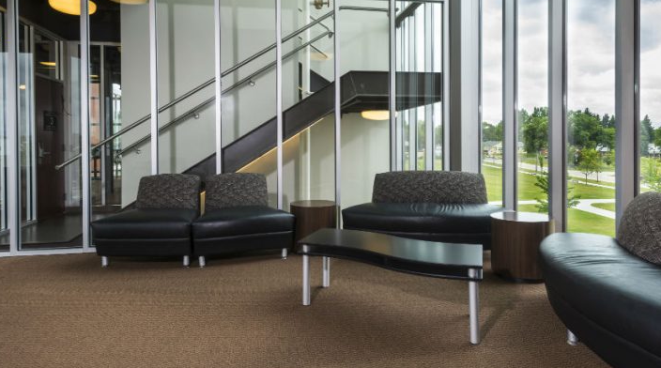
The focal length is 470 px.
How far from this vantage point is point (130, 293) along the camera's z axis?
3.79m

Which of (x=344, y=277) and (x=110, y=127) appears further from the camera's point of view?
(x=110, y=127)

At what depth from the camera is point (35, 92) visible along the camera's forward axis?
5.36 meters

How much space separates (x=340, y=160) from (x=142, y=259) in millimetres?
2512

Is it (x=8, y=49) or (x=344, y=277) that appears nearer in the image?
(x=344, y=277)

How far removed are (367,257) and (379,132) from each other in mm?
3138

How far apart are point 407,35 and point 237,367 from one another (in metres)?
4.81

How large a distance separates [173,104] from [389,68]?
8.78 feet

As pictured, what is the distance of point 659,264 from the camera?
2.50 metres

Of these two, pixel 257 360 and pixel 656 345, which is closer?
pixel 656 345

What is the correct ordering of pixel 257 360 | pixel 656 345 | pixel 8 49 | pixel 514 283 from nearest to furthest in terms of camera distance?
pixel 656 345 → pixel 257 360 → pixel 514 283 → pixel 8 49

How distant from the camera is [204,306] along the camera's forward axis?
135 inches

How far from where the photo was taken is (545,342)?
2.68 m

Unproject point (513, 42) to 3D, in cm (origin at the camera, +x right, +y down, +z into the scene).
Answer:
(197, -153, 492)

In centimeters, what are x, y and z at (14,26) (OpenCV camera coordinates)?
(-339, -170, 521)

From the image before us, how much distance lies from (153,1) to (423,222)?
12.9 feet

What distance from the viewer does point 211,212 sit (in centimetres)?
484

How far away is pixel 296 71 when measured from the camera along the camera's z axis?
5889 millimetres

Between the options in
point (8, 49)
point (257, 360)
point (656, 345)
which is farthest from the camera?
point (8, 49)

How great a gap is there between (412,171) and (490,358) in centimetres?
322

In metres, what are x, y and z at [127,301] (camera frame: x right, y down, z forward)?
(-1.49, 0.86, 3.59)

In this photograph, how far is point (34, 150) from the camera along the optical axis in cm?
535

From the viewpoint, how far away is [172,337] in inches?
114
